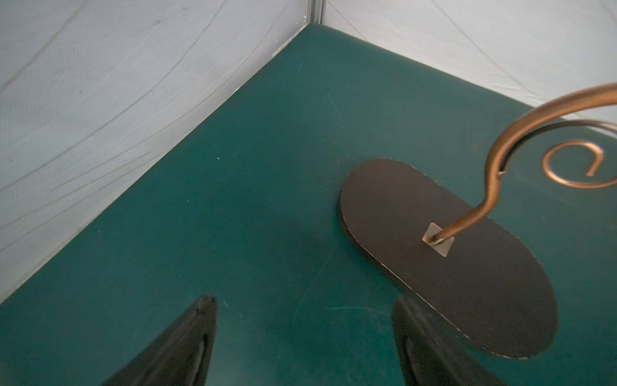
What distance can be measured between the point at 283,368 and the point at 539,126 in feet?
0.751

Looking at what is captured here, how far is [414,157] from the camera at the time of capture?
0.976 feet

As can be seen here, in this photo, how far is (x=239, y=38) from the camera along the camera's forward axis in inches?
13.62

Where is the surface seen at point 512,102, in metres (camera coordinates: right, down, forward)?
(0.357, -0.138, 0.371)

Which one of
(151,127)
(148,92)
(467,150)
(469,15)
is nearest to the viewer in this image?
(148,92)

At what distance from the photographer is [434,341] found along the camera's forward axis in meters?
0.068

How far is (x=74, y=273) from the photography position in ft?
0.669

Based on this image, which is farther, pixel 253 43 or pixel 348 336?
pixel 253 43

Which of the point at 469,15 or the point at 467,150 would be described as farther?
the point at 469,15

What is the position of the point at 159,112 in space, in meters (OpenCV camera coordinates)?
(-0.187, -0.091, 0.278)

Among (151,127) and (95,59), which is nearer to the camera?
(95,59)

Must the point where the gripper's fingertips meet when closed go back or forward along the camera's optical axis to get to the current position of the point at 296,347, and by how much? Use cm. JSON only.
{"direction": "forward", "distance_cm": 9.0}

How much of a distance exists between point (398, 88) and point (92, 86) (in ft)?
1.329

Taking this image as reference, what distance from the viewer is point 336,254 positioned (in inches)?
8.89

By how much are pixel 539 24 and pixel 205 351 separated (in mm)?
519

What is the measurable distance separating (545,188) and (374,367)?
30.9cm

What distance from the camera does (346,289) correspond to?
0.210 metres

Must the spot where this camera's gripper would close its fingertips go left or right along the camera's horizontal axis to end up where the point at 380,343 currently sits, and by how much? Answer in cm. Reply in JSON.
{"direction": "right", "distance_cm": 6.6}

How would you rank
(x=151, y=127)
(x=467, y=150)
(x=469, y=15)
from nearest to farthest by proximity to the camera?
1. (x=151, y=127)
2. (x=467, y=150)
3. (x=469, y=15)

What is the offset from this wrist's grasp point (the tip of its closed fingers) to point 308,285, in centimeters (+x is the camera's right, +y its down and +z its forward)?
(0.3, 3.8, 11.5)

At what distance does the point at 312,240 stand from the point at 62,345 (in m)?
0.226

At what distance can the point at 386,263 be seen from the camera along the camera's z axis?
0.206m

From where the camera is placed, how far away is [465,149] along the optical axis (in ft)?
1.013

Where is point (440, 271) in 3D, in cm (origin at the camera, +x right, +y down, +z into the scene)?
(12.8, 7.4, 20.4)

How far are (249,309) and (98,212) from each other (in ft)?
0.677

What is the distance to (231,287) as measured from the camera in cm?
20.6

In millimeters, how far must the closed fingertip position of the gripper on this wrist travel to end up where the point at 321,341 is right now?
121
